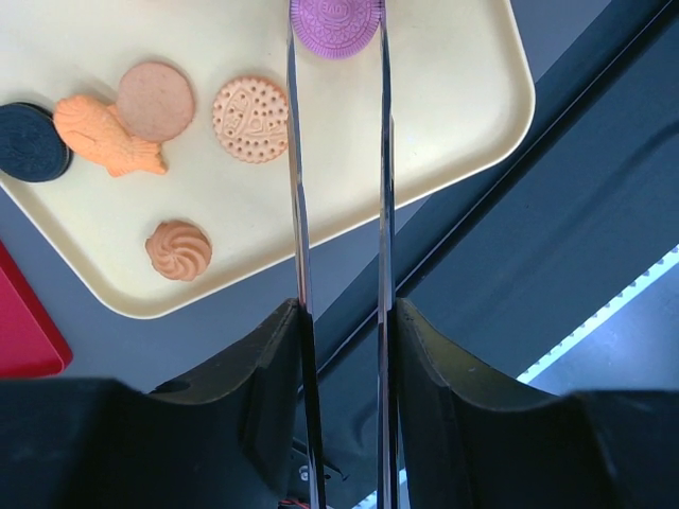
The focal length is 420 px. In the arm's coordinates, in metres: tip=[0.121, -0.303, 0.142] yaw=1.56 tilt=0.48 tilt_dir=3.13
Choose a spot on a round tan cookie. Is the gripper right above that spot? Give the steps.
Round tan cookie: at (156, 105)
Spot straight below the gripper: (349, 208)
Error right in the picture ≈ -0.108 m
Error up in the picture ≈ 0.065 m
Picture right, in the arm's axes = (cos(yaw), sin(yaw)) = (cos(1.56), sin(1.56)) = (0.011, 1.000)
Picture up, in the arm's axes = (-sin(yaw), cos(yaw)) = (-1.000, 0.011)
Move = error right × picture right + error up × picture up = -0.108 × (0.011, 1.000) + 0.065 × (-1.000, 0.011) = (-0.066, -0.107) m
New position = tip + move = (0.121, -0.303) + (-0.066, -0.107) = (0.055, -0.410) m
Length of the move = √((-0.066)² + (-0.107)²) = 0.126 m
Lined up (within 0.02 m)? 0.126 ≥ 0.02, so no
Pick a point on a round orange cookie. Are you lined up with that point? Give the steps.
Round orange cookie: at (250, 105)
Spot straight below the gripper: (349, 208)
Error right in the picture ≈ -0.055 m
Error up in the picture ≈ 0.064 m
Picture right, in the arm's axes = (cos(yaw), sin(yaw)) = (cos(1.56), sin(1.56)) = (0.011, 1.000)
Picture up, in the arm's axes = (-sin(yaw), cos(yaw)) = (-1.000, 0.011)
Move = error right × picture right + error up × picture up = -0.055 × (0.011, 1.000) + 0.064 × (-1.000, 0.011) = (-0.065, -0.054) m
New position = tip + move = (0.121, -0.303) + (-0.065, -0.054) = (0.056, -0.357) m
Length of the move = √((-0.065)² + (-0.054)²) = 0.085 m
Lined up (within 0.02 m)? 0.085 ≥ 0.02, so no
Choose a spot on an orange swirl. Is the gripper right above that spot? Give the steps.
Orange swirl: at (177, 248)
Spot straight below the gripper: (349, 208)
Error right in the picture ≈ -0.111 m
Error up in the picture ≈ -0.022 m
Picture right, in the arm's axes = (cos(yaw), sin(yaw)) = (cos(1.56), sin(1.56)) = (0.011, 1.000)
Picture up, in the arm's axes = (-sin(yaw), cos(yaw)) = (-1.000, 0.011)
Move = error right × picture right + error up × picture up = -0.111 × (0.011, 1.000) + (-0.022) × (-1.000, 0.011) = (0.021, -0.111) m
New position = tip + move = (0.121, -0.303) + (0.021, -0.111) = (0.142, -0.414) m
Length of the move = √(0.021² + (-0.111)²) = 0.113 m
Lined up (within 0.02 m)? 0.113 ≥ 0.02, so no
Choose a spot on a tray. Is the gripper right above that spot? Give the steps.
Tray: at (463, 84)
Spot straight below the gripper: (349, 208)
Error right in the picture ≈ 0.065 m
Error up in the picture ≈ 0.075 m
Picture right, in the arm's axes = (cos(yaw), sin(yaw)) = (cos(1.56), sin(1.56)) = (0.011, 1.000)
Picture up, in the arm's axes = (-sin(yaw), cos(yaw)) = (-1.000, 0.011)
Move = error right × picture right + error up × picture up = 0.065 × (0.011, 1.000) + 0.075 × (-1.000, 0.011) = (-0.074, 0.066) m
New position = tip + move = (0.121, -0.303) + (-0.074, 0.066) = (0.047, -0.237) m
Length of the move = √((-0.074)² + 0.066²) = 0.099 m
Lined up (within 0.02 m)? 0.099 ≥ 0.02, so no
